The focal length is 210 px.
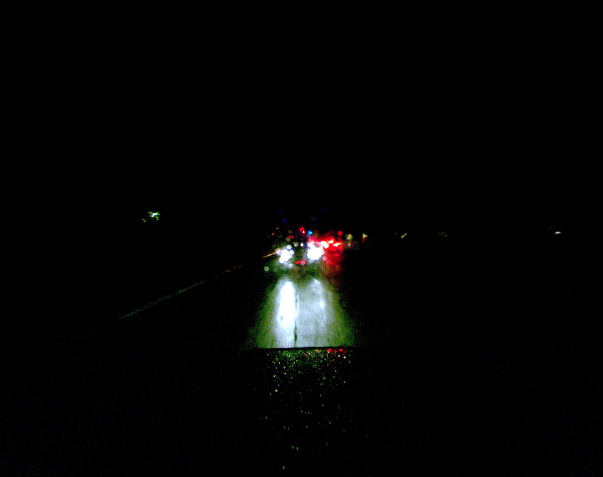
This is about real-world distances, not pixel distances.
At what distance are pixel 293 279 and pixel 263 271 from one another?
3.08m

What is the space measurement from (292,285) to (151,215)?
35.0 m

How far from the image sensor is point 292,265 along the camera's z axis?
1063cm

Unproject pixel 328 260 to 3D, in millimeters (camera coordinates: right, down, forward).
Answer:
(2090, 1530, 17016)

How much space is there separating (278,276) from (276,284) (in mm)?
1785

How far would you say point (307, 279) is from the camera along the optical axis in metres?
9.28

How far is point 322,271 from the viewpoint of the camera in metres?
11.3

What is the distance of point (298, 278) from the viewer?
950 cm

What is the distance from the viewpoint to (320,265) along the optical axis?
1405cm

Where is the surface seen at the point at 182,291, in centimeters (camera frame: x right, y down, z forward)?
(-410, 173, 723)

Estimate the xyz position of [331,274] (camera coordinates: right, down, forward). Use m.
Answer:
(1.40, 1.63, 10.38)

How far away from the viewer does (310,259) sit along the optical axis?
38.0 ft

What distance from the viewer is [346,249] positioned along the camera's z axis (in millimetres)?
31340

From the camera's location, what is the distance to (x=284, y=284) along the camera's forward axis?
27.2 ft

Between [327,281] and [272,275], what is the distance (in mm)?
3194

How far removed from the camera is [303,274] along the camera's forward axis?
1053cm
